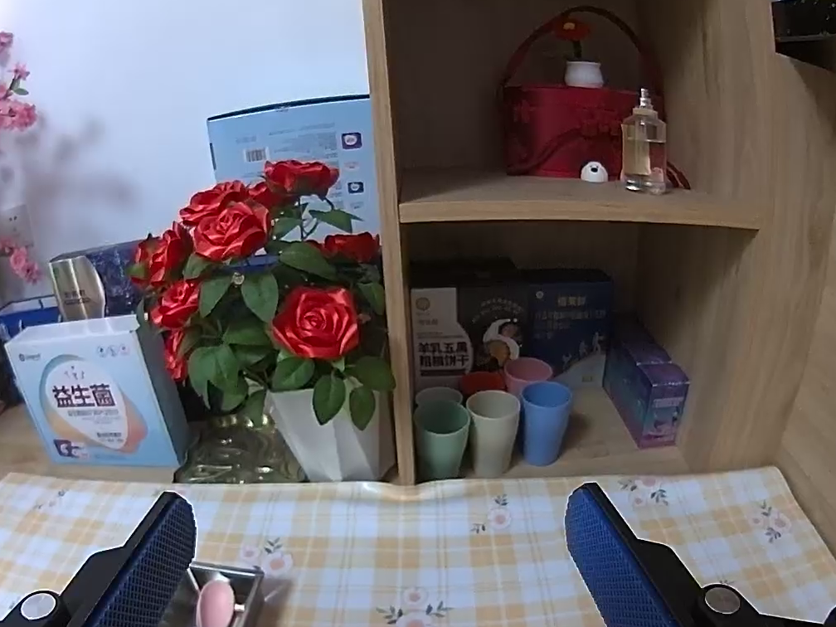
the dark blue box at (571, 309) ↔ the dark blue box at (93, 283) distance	78.3 centimetres
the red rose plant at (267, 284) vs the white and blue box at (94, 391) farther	The white and blue box
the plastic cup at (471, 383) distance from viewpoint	74.7 centimetres
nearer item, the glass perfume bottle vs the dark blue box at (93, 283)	The glass perfume bottle
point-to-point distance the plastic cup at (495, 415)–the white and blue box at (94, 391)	59.1 centimetres
